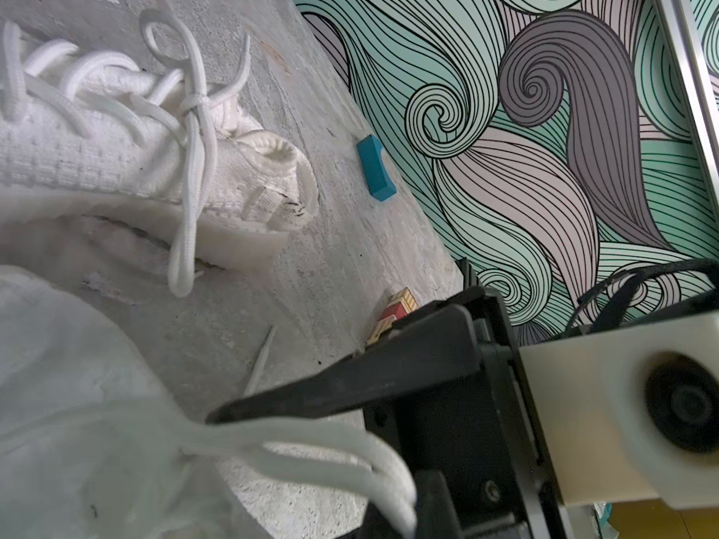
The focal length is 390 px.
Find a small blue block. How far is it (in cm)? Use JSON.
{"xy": [382, 189], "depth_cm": 48.6}
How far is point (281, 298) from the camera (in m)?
0.278
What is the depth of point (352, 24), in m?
0.589
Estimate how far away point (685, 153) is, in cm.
62.4
